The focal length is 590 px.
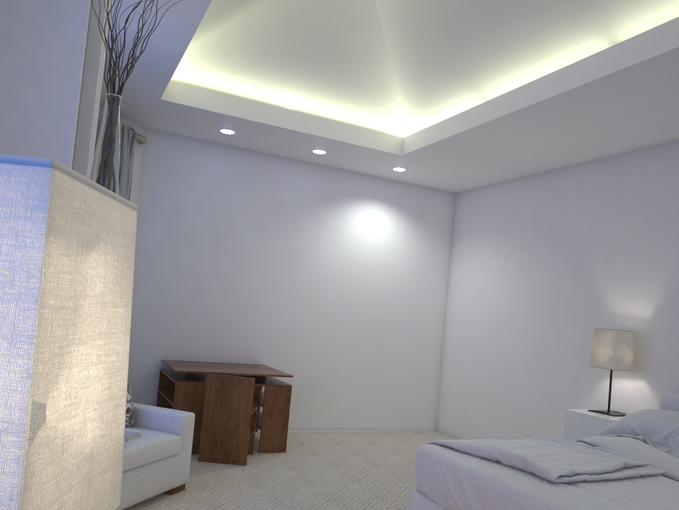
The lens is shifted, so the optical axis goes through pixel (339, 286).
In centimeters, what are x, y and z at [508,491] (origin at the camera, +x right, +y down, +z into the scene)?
(67, 81, 233)

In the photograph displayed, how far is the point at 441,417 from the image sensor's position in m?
6.06

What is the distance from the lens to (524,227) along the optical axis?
17.2ft

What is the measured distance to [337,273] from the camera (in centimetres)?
564

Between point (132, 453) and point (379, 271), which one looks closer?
point (132, 453)

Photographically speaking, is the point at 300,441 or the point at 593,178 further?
the point at 300,441

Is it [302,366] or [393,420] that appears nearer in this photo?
[302,366]

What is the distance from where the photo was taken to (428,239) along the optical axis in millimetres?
6087

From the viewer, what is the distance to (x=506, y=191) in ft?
18.1

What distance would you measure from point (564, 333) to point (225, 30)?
3.42 m

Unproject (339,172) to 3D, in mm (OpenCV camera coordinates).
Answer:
(-3, -1091, 5650)

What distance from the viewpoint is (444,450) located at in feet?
9.25

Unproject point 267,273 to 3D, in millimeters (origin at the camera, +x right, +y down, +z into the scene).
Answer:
(-654, -121, 5334)

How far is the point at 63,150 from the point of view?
95cm

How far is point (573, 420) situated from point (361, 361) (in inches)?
87.4

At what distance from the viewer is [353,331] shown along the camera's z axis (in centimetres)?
571

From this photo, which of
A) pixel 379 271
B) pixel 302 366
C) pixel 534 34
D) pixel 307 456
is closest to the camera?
pixel 534 34

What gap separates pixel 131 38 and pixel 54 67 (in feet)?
8.37

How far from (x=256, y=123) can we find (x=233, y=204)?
0.93 m

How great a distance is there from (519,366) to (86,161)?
4553mm

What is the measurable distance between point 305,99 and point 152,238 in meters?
1.70

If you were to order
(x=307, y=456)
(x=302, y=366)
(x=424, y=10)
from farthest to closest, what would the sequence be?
(x=302, y=366), (x=307, y=456), (x=424, y=10)

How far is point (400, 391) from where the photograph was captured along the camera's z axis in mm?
5937
